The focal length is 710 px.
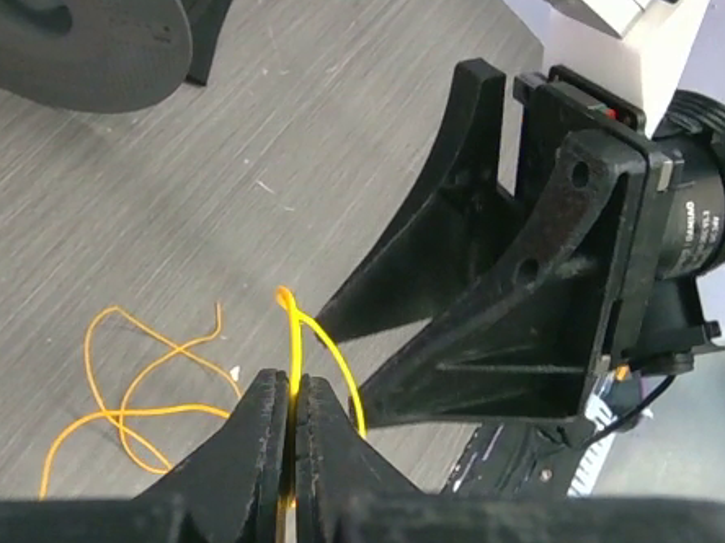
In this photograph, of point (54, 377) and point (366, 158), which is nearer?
point (54, 377)

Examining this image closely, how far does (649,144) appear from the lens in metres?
0.201

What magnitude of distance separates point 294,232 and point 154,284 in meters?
0.125

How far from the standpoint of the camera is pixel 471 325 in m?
0.228

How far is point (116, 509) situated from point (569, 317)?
0.720 feet

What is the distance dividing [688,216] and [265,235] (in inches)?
14.28

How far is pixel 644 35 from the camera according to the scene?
0.209m

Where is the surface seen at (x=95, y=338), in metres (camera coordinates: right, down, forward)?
(-0.182, 0.045, 0.465)

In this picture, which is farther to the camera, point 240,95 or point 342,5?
point 342,5

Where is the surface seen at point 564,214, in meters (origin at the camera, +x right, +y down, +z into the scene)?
(0.057, -0.016, 0.208)

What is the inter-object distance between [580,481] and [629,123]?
496 mm

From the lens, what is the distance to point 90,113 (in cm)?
50.8

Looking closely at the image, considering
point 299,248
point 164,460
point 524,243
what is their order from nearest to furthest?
point 524,243, point 164,460, point 299,248

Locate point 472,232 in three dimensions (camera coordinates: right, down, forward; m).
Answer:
(0.042, -0.015, 0.283)

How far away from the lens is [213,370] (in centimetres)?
50.1

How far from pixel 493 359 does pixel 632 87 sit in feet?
0.309

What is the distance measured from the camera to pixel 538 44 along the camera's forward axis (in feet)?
2.584

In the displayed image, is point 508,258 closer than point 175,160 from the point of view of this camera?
Yes

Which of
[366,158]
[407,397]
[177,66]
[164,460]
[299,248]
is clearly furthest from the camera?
[366,158]

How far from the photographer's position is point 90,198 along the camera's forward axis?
49.1 cm

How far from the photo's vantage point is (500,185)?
27.6cm

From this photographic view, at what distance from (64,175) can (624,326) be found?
39.6 centimetres

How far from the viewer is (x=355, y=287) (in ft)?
0.912
